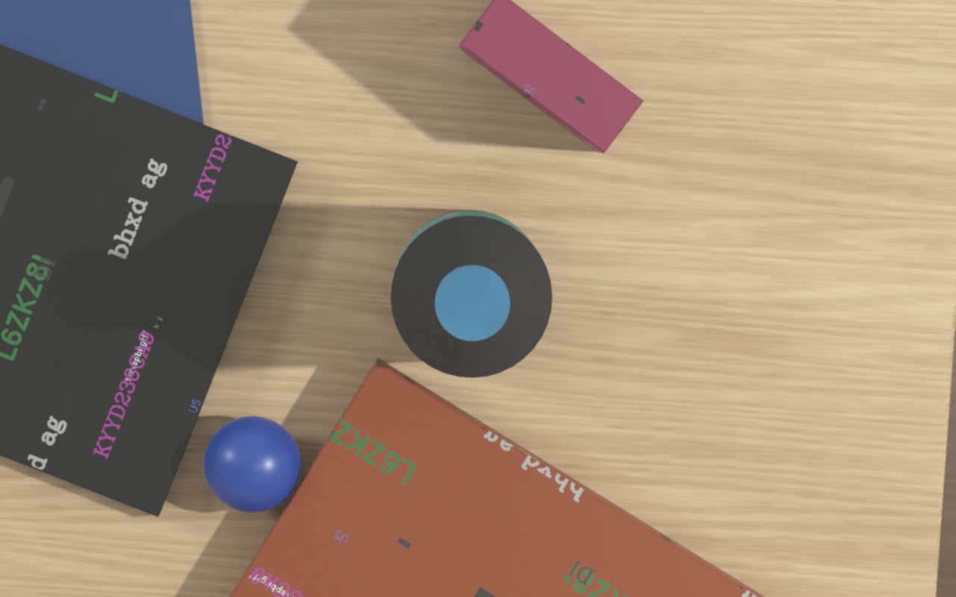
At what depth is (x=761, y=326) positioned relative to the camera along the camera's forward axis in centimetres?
176.0

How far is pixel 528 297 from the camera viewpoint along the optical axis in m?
1.609

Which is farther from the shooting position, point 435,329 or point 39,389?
point 39,389

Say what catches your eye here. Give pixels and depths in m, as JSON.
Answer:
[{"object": "bottle", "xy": [470, 294], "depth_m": 1.570}, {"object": "box", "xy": [550, 74], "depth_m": 1.665}]

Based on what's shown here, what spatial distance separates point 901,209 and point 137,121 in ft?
1.122

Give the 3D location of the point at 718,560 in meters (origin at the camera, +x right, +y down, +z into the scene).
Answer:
(0.108, 0.118, 1.765)

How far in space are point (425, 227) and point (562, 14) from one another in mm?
135

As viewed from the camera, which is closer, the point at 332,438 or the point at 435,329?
the point at 435,329

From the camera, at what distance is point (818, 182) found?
175.8 cm

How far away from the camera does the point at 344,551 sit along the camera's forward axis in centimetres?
173.3

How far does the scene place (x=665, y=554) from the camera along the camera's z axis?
5.689 feet

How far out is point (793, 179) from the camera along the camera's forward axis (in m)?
1.757

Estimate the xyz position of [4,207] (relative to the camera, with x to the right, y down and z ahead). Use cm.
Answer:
(-20.9, -4.0, 174.2)

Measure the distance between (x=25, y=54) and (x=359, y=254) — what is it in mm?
173

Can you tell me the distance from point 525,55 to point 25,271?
9.87 inches

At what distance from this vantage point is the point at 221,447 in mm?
1724

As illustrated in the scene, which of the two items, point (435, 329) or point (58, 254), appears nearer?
point (435, 329)

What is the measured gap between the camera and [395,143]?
175.5 cm
